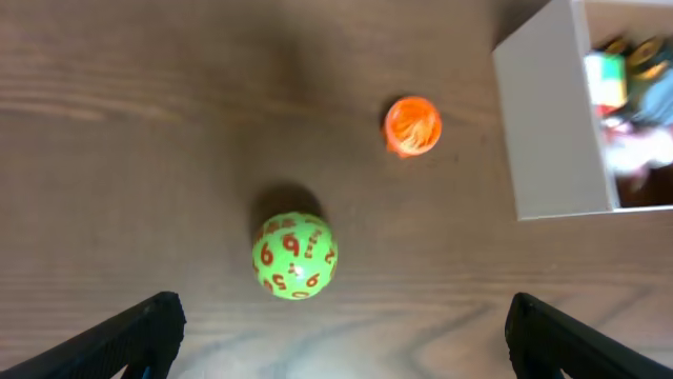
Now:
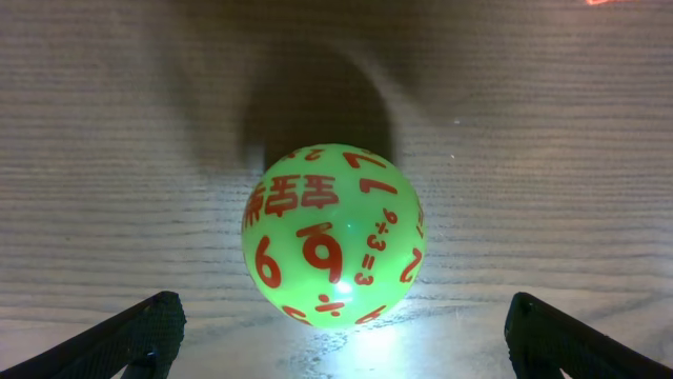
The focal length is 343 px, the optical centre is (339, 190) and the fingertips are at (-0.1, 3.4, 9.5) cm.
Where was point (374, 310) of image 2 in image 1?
[314, 275]
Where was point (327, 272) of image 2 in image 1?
[293, 251]
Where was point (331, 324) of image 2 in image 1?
[295, 283]
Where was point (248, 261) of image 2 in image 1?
[255, 257]
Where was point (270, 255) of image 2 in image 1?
[268, 249]
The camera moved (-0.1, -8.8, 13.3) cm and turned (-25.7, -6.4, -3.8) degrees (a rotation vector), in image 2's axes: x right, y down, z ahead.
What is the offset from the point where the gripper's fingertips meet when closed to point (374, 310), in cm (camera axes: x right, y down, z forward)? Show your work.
Match in image 1: (314, 275)
Lens distortion: small
Without the rotation = (314, 275) rotated by (25.7, 6.4, 3.8) degrees = (353, 118)
Parallax in y = 118 - 310 = -192 px
Pixels from centre = 118 - 190 = -72 px
Depth = (focal length · move down - pixels from centre · move ahead) / parallax = (343 · (-8.8) - (-72) · 13.3) / (-192) = (-3018.4 - (-957.6)) / (-192) = -2060.8 / (-192) = 10.7 cm
Right of the camera = (x - centre x) · depth / focal length = (374 - 339) · 10.7 / 343 = 1.1 cm
Down from the camera = (y - centre y) · depth / focal length = (310 - 190) · 10.7 / 343 = 3.7 cm
Offset = (right, down, depth) - fingertips = (1.1, 3.7, 10.7) - (-0.1, 3.4, 9.5) = (1.2, 0.3, 1.2) cm
Between the fingers? maybe
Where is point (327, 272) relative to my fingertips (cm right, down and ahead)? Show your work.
Match in image 1: (293, 251)
Lens distortion: small
Without the rotation = (293, 251) rotated by (25.7, 6.4, 3.8) degrees = (333, 92)
Parallax in y = 92 - 272 = -180 px
Pixels from centre = 92 - 190 = -98 px
Depth = (focal length · move down - pixels from centre · move ahead) / parallax = (343 · (-8.8) - (-98) · 13.3) / (-180) = (-3018.4 - (-1303.4)) / (-180) = -1715 / (-180) = 9.5 cm
Right of the camera = (x - centre x) · depth / focal length = (327 - 339) · 9.5 / 343 = -0.3 cm
Down from the camera = (y - centre y) · depth / focal length = (272 - 190) · 9.5 / 343 = 2.3 cm
Offset = (right, down, depth) - fingertips = (-0.3, 2.3, 9.5) - (-0.1, 3.4, 9.5) = (-0.2, -1.1, 0.0) cm
Between the fingers? maybe
